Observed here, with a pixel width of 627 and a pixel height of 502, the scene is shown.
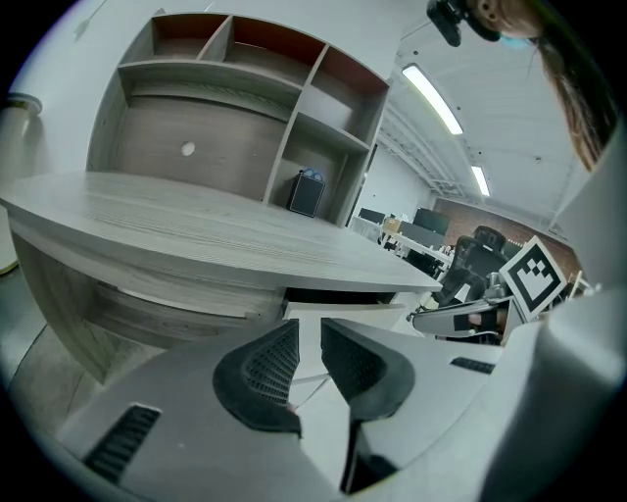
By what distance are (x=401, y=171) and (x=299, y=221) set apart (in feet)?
14.687

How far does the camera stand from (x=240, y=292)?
5.60 inches

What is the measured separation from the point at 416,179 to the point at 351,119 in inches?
183.82

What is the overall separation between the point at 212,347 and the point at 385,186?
170.04 inches

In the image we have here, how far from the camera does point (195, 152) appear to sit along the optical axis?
0.349m

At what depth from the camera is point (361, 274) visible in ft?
0.492

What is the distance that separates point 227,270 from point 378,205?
4.174 metres

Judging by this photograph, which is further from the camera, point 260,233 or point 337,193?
point 337,193

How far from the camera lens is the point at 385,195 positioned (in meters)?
3.579

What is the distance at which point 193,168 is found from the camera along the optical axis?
36.7 centimetres

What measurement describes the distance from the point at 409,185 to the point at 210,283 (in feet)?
16.348

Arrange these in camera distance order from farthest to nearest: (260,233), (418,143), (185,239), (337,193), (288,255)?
1. (418,143)
2. (337,193)
3. (260,233)
4. (288,255)
5. (185,239)

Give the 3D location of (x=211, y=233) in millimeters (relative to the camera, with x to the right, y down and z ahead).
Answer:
(-88, -14, 116)

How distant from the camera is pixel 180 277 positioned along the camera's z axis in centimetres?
11.4

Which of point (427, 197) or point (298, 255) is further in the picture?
point (427, 197)

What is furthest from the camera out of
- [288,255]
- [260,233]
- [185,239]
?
[260,233]

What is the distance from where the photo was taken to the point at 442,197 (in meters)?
3.921

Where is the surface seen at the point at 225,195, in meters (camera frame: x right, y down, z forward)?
(-0.224, -0.141, 0.346)

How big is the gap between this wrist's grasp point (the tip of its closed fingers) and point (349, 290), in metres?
0.036

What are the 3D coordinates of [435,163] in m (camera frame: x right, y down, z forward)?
(2.904, -2.015, 2.568)

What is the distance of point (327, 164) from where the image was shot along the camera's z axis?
501 mm

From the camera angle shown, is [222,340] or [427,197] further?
[427,197]

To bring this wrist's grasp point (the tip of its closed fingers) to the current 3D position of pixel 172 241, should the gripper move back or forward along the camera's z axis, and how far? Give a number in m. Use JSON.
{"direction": "back", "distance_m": 0.028}

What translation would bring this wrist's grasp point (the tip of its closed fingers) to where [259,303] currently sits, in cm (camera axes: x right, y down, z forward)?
(-6.6, 0.7, 4.5)

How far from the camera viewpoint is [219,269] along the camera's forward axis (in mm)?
83

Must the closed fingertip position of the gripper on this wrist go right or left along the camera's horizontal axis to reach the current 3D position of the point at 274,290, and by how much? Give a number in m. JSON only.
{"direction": "left", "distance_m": 0.047}

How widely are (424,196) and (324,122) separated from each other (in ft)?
17.367
